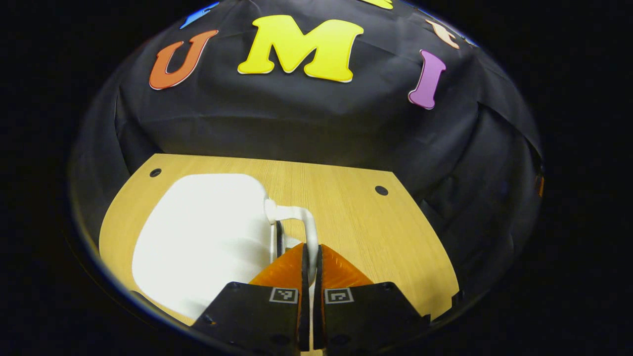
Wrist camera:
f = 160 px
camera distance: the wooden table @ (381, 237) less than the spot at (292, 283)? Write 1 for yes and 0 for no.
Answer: 0
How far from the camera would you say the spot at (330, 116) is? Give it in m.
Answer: ~0.436 metres
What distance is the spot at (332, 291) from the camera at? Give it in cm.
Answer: ~6.3 centimetres
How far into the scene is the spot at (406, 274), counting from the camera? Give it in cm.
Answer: ~26.1 centimetres
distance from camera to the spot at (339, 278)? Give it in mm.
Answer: ~82 millimetres
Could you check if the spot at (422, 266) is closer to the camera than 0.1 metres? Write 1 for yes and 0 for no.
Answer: 0
